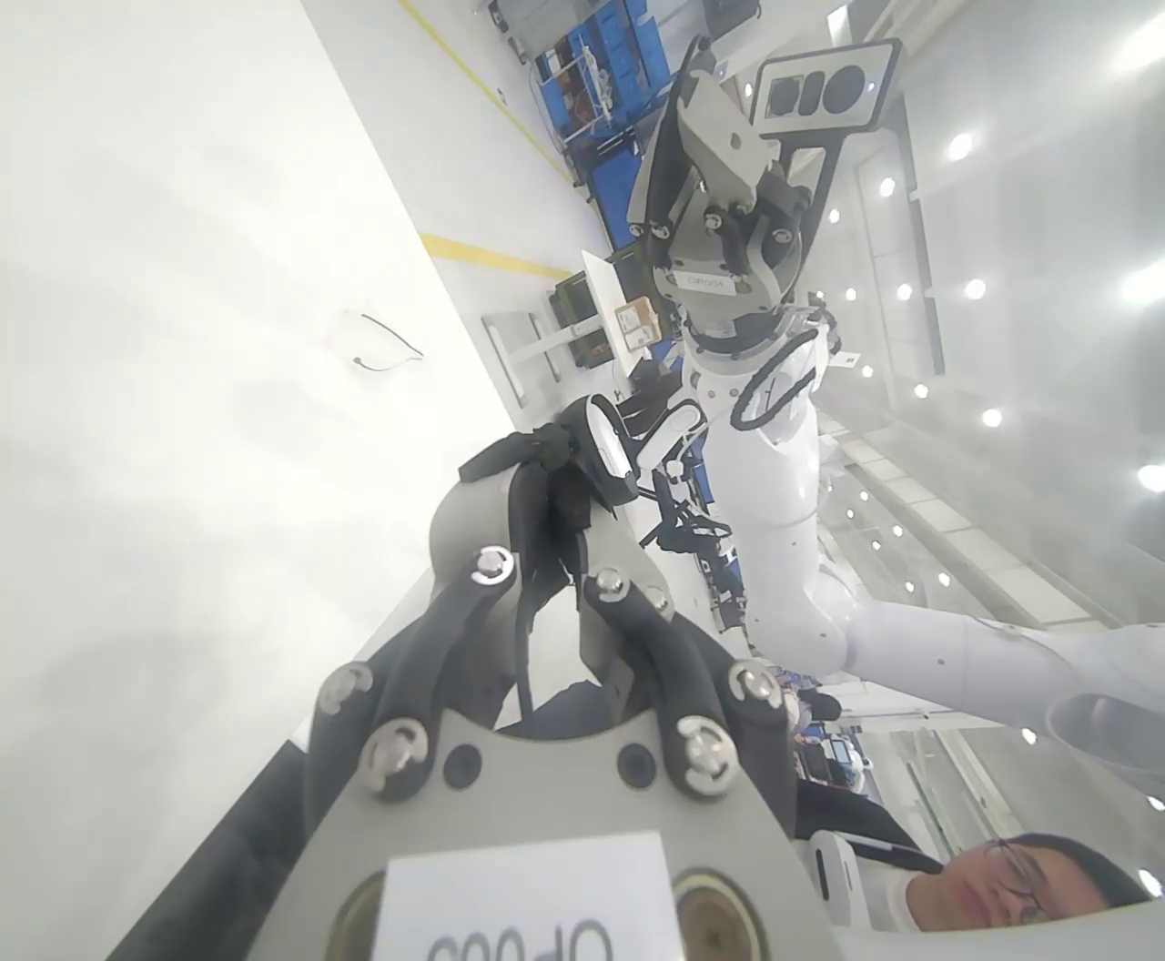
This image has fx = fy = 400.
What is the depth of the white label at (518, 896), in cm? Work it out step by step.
Real span ≈ 3.3 cm
Edge pixels: (383, 896), (672, 896)
Span in the image = 672 - 383 = 289 px
Distance = focal length · real span / span in the image = 400 · 3.3 / 289 = 4.6 cm
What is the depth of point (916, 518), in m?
5.042
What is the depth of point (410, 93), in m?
2.115
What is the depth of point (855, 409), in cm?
597.4
